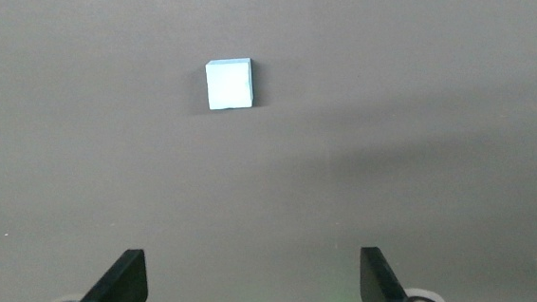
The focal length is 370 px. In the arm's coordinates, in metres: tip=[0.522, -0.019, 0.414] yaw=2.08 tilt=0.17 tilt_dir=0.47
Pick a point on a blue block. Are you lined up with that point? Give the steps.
Blue block: pixel (230, 76)
Spot straight below the gripper: (272, 103)
Error right in the picture: about -0.056 m
Error up in the picture: about 0.050 m
Picture right, in the arm's axes = (cos(yaw), sin(yaw)) = (cos(2.08), sin(2.08)) = (-0.487, 0.873)
Picture up, in the arm's axes = (-sin(yaw), cos(yaw)) = (-0.873, -0.487)
Move = error right * picture right + error up * picture up = -0.056 * (-0.487, 0.873) + 0.050 * (-0.873, -0.487) = (-0.016, -0.073) m
Goal = tip + move = (0.522, -0.019) + (-0.016, -0.073) = (0.506, -0.092) m
Distance to move = sqrt((-0.016)^2 + (-0.073)^2) = 0.075 m
Lined up (within 0.02 m)? 0.075 >= 0.02, so no
